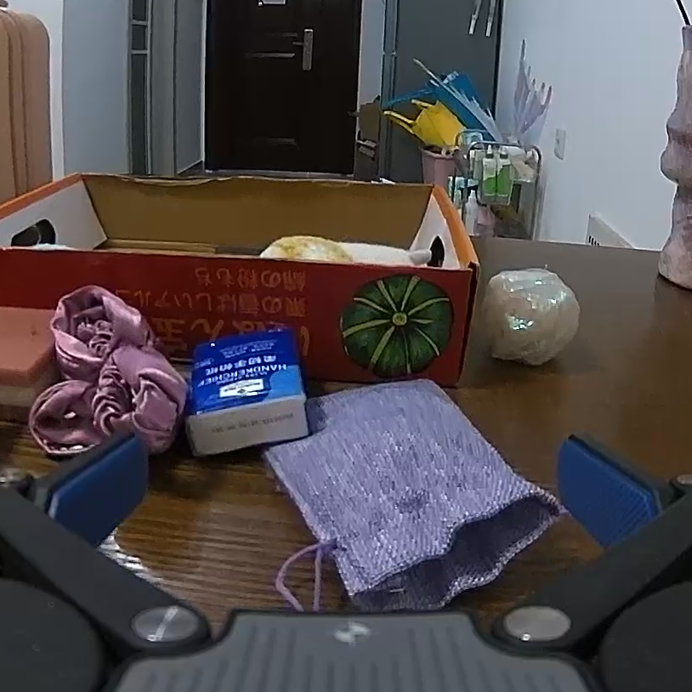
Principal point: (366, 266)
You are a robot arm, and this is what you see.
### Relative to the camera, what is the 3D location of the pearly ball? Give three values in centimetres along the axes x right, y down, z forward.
[9.9, 1.4, 35.2]

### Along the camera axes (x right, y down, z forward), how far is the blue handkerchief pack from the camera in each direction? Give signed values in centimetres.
[-4.7, 4.3, 27.4]

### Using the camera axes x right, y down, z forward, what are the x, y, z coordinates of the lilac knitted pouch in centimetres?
[1.7, 6.7, 21.1]

